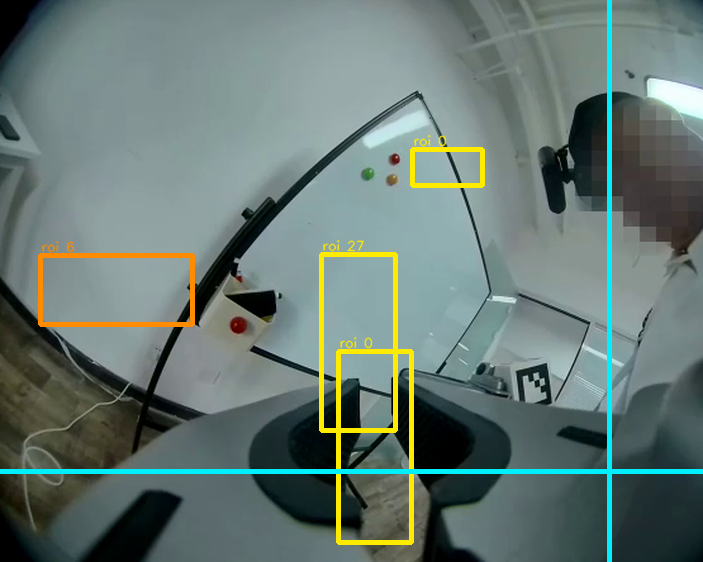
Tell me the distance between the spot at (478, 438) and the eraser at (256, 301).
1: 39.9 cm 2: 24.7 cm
1
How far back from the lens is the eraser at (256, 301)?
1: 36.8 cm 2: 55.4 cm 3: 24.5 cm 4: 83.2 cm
1
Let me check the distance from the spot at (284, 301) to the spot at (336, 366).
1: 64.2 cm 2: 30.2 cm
2
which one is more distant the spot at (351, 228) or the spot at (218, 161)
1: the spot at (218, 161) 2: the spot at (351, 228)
1
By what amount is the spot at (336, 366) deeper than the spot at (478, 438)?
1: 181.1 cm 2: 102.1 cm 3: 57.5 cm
3
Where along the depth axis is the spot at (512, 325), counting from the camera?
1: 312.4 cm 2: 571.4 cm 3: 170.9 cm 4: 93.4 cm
3
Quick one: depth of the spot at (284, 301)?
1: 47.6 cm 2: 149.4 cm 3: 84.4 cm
1
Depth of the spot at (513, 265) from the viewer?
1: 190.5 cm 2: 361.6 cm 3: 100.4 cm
1
